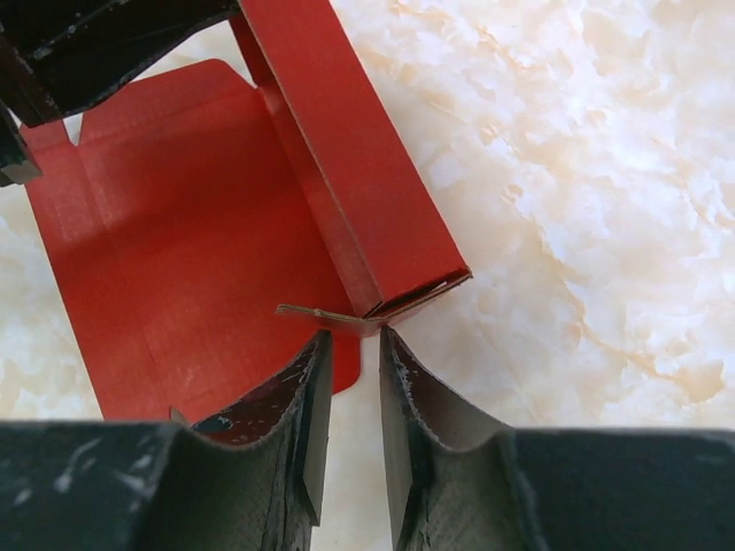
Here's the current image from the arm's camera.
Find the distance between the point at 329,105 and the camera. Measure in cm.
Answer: about 13.3 cm
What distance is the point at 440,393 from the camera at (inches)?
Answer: about 3.7 in
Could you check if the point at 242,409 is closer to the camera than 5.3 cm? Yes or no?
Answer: no
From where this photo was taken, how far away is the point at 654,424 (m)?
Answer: about 0.177 m
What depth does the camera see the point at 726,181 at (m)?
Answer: about 0.192 m
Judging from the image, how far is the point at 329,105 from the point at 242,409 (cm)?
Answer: about 9.2 cm
